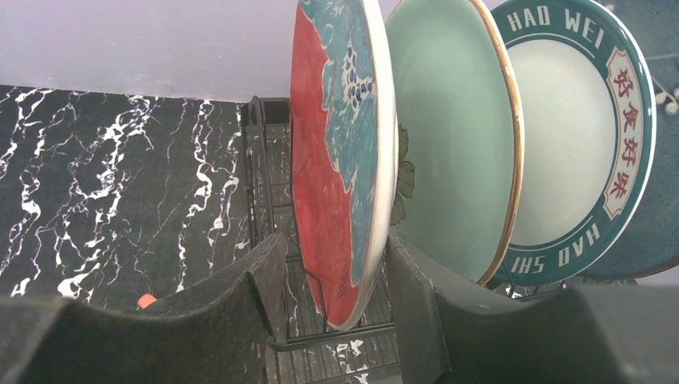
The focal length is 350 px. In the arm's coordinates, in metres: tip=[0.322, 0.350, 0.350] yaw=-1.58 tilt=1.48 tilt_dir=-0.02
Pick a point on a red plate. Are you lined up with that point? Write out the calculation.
Red plate: at (336, 160)
Spot straight below the gripper: (294, 363)
Error right in the picture ≈ 0.008 m
Error up in the picture ≈ 0.048 m
Picture right, in the arm's axes = (cos(yaw), sin(yaw)) = (cos(-1.58), sin(-1.58)) = (-0.009, -1.000)
Picture up, in the arm's axes = (-sin(yaw), cos(yaw)) = (1.000, -0.009)
Move = error right × picture right + error up × picture up = 0.008 × (-0.009, -1.000) + 0.048 × (1.000, -0.009) = (0.048, -0.008) m
Target = tip + move = (0.322, 0.350) + (0.048, -0.008) = (0.370, 0.342) m
Distance to move = √(0.048² + (-0.008)²) = 0.049 m
Lined up (within 0.02 m)? 0.049 ≥ 0.02, so no
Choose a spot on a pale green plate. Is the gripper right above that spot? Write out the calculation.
Pale green plate: at (457, 144)
Spot straight below the gripper: (294, 363)
Error right in the picture ≈ 0.073 m
Error up in the picture ≈ 0.059 m
Picture right, in the arm's axes = (cos(yaw), sin(yaw)) = (cos(-1.58), sin(-1.58)) = (-0.009, -1.000)
Picture up, in the arm's axes = (-sin(yaw), cos(yaw)) = (1.000, -0.009)
Move = error right × picture right + error up × picture up = 0.073 × (-0.009, -1.000) + 0.059 × (1.000, -0.009) = (0.058, -0.074) m
Target = tip + move = (0.322, 0.350) + (0.058, -0.074) = (0.380, 0.276) m
Distance to move = √(0.058² + (-0.074)²) = 0.094 m
Lined up (within 0.02 m)? 0.094 ≥ 0.02, so no
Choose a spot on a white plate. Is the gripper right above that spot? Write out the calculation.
White plate: at (569, 144)
Spot straight below the gripper: (294, 363)
Error right in the picture ≈ 0.155 m
Error up in the picture ≈ 0.076 m
Picture right, in the arm's axes = (cos(yaw), sin(yaw)) = (cos(-1.58), sin(-1.58)) = (-0.009, -1.000)
Picture up, in the arm's axes = (-sin(yaw), cos(yaw)) = (1.000, -0.009)
Move = error right × picture right + error up × picture up = 0.155 × (-0.009, -1.000) + 0.076 × (1.000, -0.009) = (0.075, -0.156) m
Target = tip + move = (0.322, 0.350) + (0.075, -0.156) = (0.397, 0.194) m
Distance to move = √(0.075² + (-0.156)²) = 0.173 m
Lined up (within 0.02 m)? 0.173 ≥ 0.02, so no
